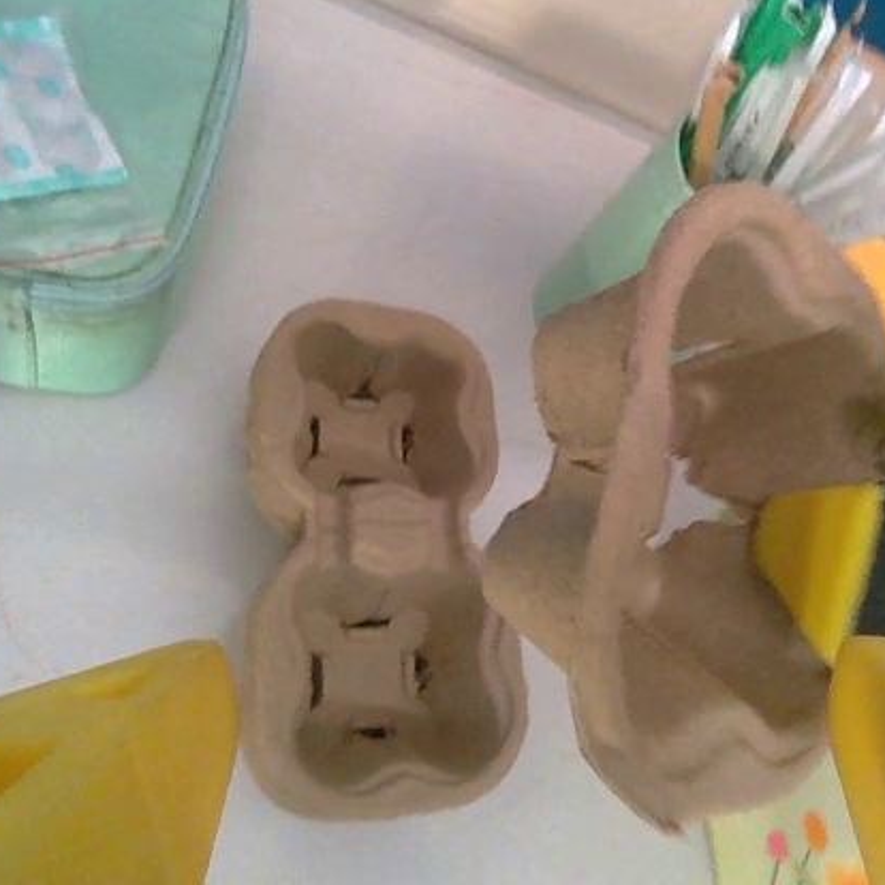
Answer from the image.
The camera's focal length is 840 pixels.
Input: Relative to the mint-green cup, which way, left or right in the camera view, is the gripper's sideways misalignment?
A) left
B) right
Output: A
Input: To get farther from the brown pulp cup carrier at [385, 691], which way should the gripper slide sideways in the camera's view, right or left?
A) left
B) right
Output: B
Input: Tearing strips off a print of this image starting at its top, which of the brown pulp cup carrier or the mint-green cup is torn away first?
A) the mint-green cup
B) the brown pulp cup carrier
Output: A
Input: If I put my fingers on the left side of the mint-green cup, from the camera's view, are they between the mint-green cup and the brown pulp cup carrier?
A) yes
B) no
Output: A
